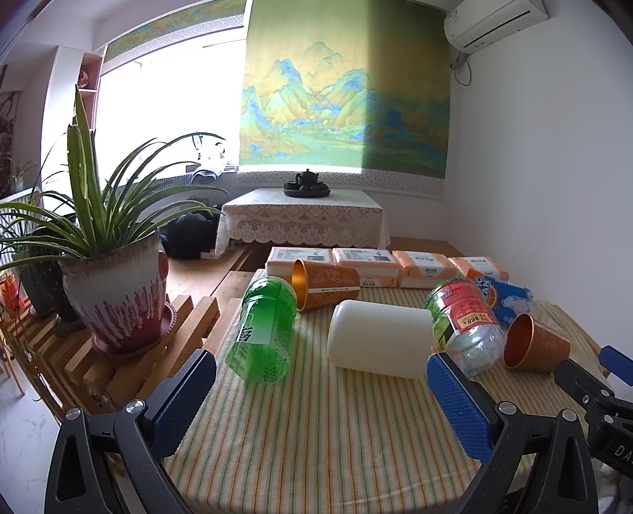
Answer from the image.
Q: I need to know: is the striped cloth near (321, 430) nearer the camera than the surface at (383, 164) is?
A: Yes
Q: How far back from the lens is the potted plant near (116, 291) in cm? Tell me briefly.
A: The potted plant near (116, 291) sits about 22.2cm away.
Q: Between the surface at (265, 150) and the orange paper cup near (536, 344), which is at greater depth? Tell me briefly.
A: The surface at (265, 150) is further.
Q: quick q: the white cup near (379, 340) under 15cm from the cam?
A: No
Q: Depth of the green bottle near (264, 329) from the viewer in cm? Tell me briefly.
A: I'd estimate 23.3cm.
Q: Is distance camera to the surface at (300, 157) smaller than 300cm?
A: Yes
Q: How much distance lies between the striped cloth near (321, 430) and the potted plant near (116, 291), point to point in cm? Tell me briefly.
A: Just about 25.8cm.
